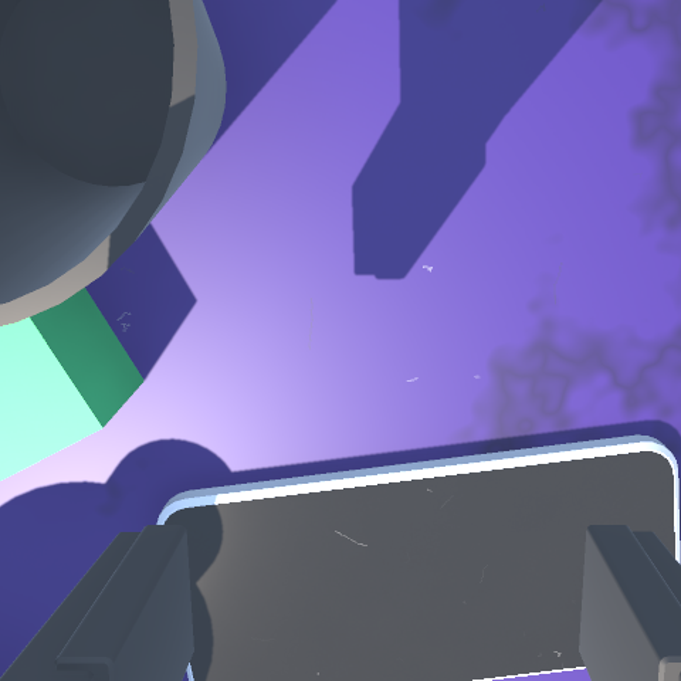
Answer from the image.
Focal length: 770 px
How far in front of the end effector tip, along its axis, is the cup seen at (58, 142) in cm? Number only.
7.2
What depth does the camera see the phone seen at (413, 563) at in cm? Number only.
21.5
Is the gripper more to the left than the cup seen at (58, 142) is?
no
how far is the phone seen at (413, 563) off the gripper centerline, left or right in cm? Number only. Use signs: + is right.
0.8
Would the point at (231, 413) remain out ahead of the end effector after it moves 20 cm forward?
no
Quick one: is the cube seen at (27, 389) leftward of the tool tip?
yes
